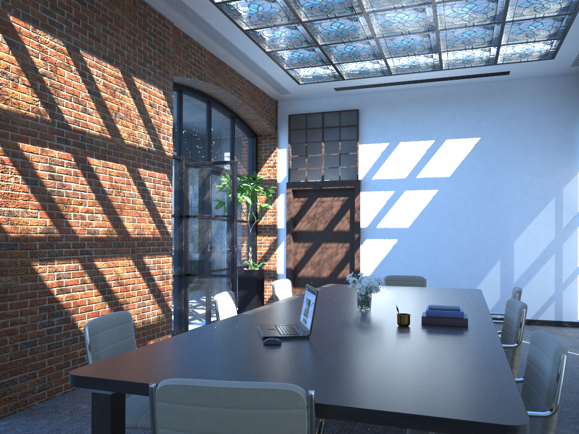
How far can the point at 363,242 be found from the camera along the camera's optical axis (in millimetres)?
8988

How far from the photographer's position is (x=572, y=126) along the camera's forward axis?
7909mm

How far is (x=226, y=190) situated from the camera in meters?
6.98

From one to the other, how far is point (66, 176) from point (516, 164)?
682cm

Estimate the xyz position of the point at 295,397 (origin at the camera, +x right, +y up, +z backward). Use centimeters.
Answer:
(2, -51, -159)

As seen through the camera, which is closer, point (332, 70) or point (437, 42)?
point (437, 42)

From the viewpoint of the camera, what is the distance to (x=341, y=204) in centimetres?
917

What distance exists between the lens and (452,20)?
6025mm

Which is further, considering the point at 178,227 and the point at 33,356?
the point at 178,227

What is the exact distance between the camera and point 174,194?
699 centimetres

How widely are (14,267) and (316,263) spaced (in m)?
6.03

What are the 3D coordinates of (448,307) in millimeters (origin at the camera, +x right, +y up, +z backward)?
(1076, -476, -3398)

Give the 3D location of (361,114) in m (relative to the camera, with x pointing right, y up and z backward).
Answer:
(1.29, 2.19, -9.01)

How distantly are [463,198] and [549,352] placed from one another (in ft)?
21.4

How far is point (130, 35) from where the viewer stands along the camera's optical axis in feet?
17.4

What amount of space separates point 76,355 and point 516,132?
726 centimetres

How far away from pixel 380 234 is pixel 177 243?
3.67 m

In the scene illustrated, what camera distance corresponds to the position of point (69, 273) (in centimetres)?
448

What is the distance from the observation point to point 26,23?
4028 mm

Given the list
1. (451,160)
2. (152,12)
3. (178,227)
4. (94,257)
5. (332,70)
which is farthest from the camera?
(451,160)

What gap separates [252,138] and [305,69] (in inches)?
84.5

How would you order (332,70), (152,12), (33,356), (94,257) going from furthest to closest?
(332,70) → (152,12) → (94,257) → (33,356)

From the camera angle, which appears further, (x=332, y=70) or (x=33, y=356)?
(x=332, y=70)
